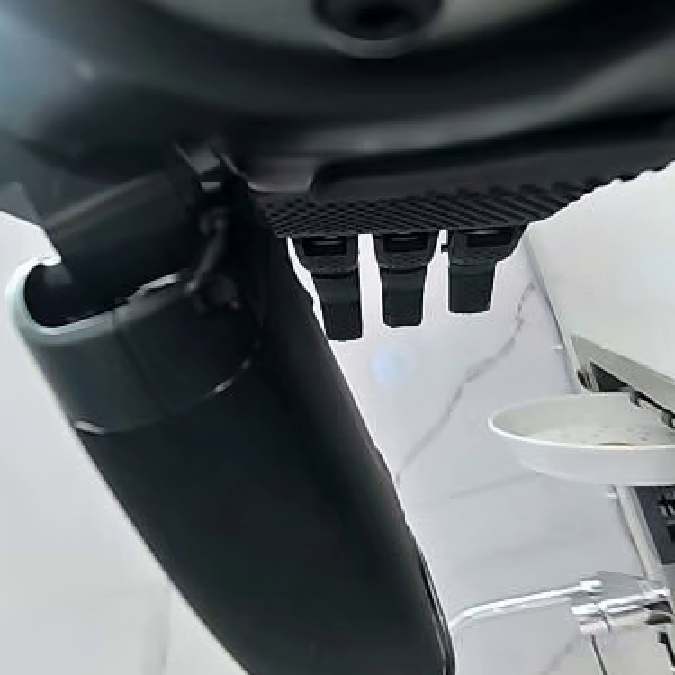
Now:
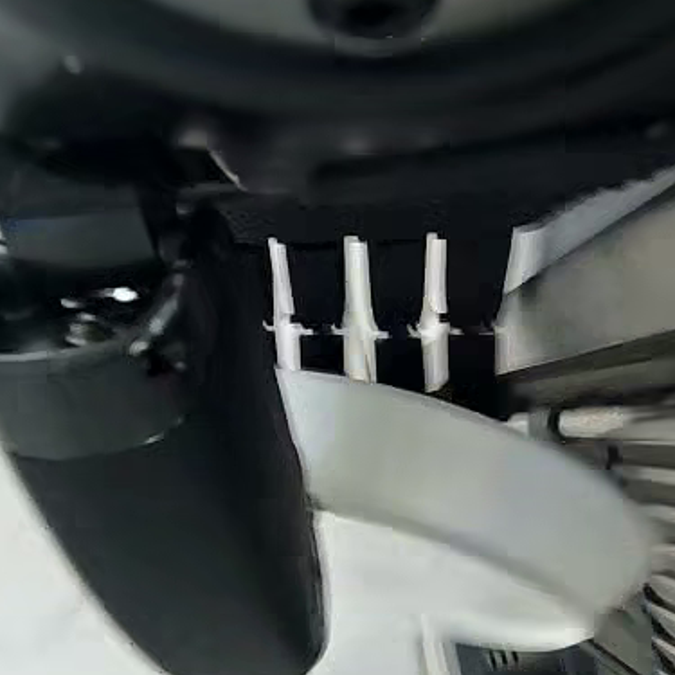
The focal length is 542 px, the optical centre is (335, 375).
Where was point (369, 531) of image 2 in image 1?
[599, 462]
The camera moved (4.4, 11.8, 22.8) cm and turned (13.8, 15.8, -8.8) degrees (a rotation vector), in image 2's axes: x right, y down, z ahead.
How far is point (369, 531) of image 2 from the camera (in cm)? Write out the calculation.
In image 1: (599, 462)
Lens distortion: small
Without the rotation = (599, 462) rotated by (-13.8, -15.8, 8.8) degrees = (419, 619)
Disparity in y = 619 - 531 = 88 px
Pixels from centre = 619 - 375 = 244 px
Depth = (focal length * move down - pixels from centre * move ahead) / disparity = (542 * 11.8 - 244 * 22.8) / 88 = (6395.6 - 5563.2) / 88 = 832.4 / 88 = 9.5 cm
